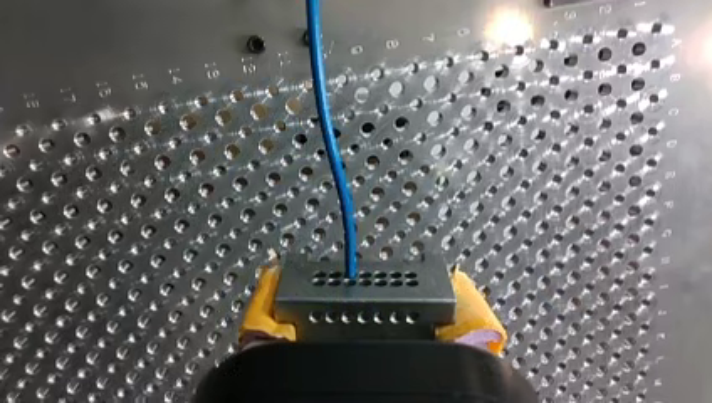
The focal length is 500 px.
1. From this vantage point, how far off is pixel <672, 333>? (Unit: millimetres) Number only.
357
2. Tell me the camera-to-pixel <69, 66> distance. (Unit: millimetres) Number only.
273
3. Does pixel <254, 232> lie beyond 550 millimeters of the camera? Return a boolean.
false
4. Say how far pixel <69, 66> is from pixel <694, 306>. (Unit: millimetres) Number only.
421
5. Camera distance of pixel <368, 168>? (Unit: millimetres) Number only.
303
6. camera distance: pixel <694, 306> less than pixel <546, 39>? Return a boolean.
false
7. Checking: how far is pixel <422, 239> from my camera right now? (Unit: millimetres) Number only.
320
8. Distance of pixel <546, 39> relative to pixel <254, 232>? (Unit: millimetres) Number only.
204
